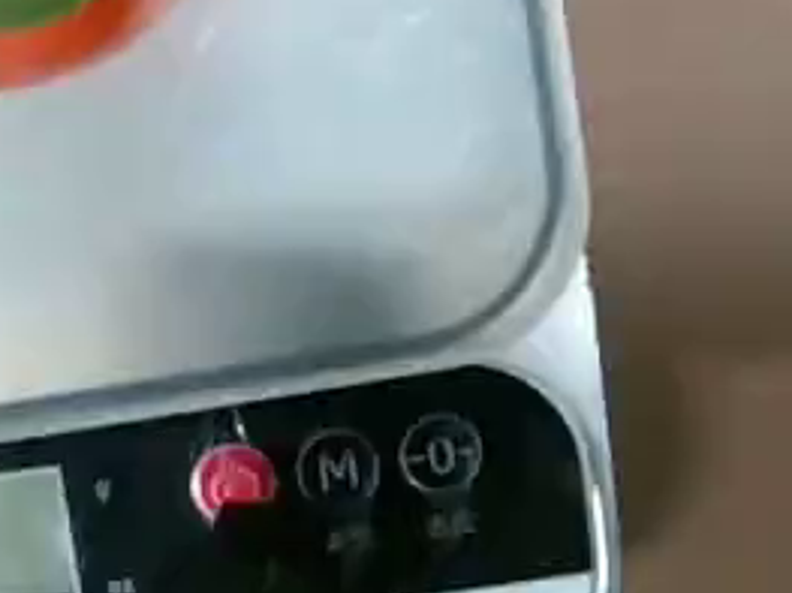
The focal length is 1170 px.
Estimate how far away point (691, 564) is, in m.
0.187
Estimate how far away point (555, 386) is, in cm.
16.8
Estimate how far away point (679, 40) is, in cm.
18.1
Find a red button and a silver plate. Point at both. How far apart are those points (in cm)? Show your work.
Red button: pixel (230, 474), depth ≈ 16.5 cm
Silver plate: pixel (317, 185), depth ≈ 14.9 cm
Difference across the image ≈ 4.3 cm
Depth difference = 16.5 - 14.9 = 1.6 cm
Distance = sqrt(difference across the image^2 + depth difference^2) = sqrt(4.3^2 + 1.6^2) = 4.6 cm
